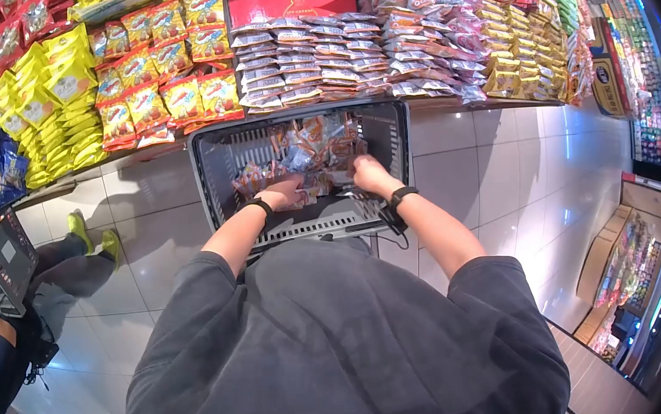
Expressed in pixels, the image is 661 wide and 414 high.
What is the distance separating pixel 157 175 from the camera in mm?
1152

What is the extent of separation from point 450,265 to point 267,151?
58.3cm

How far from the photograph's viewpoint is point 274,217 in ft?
2.443

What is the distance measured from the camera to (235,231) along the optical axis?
43.6cm

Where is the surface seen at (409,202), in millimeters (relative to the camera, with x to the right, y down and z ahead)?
(151, -9, 498)

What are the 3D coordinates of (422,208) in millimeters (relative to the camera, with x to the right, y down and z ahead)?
(163, 3, 456)

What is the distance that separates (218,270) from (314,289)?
0.139 metres

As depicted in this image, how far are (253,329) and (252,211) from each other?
10.93 inches

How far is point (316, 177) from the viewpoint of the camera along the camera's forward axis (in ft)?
2.545

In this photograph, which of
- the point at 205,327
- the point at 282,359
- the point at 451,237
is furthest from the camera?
the point at 451,237

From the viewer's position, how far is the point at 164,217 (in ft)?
4.138

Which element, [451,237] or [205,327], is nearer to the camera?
[205,327]

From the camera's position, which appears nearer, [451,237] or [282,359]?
[282,359]

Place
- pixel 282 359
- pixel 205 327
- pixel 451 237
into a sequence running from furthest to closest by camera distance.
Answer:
1. pixel 451 237
2. pixel 205 327
3. pixel 282 359

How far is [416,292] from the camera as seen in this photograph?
1.090ft

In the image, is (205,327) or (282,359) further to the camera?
(205,327)

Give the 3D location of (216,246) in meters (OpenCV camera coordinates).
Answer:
(-0.175, 0.062, 0.384)

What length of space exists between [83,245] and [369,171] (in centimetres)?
153.5

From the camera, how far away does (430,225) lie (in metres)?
0.432

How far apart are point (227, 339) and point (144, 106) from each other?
0.427 metres

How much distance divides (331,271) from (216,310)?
16.5 cm

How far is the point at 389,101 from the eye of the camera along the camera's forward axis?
550 millimetres

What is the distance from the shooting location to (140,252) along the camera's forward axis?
1219mm
